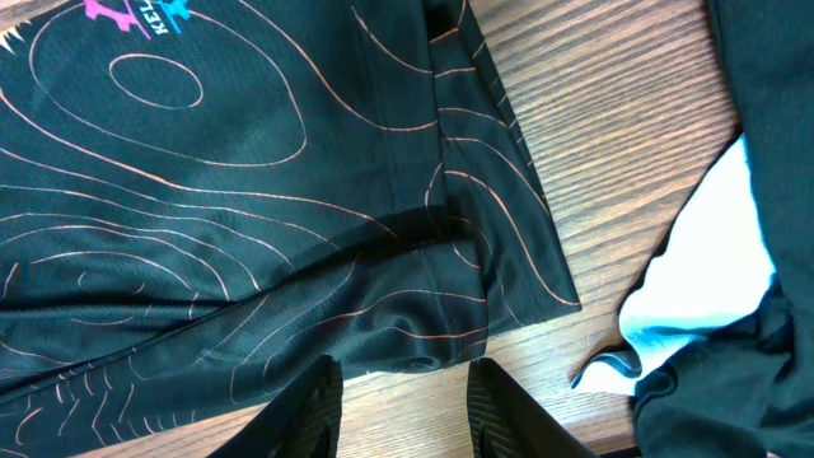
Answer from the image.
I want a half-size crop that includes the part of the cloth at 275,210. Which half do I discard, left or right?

right

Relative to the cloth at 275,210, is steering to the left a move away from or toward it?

toward

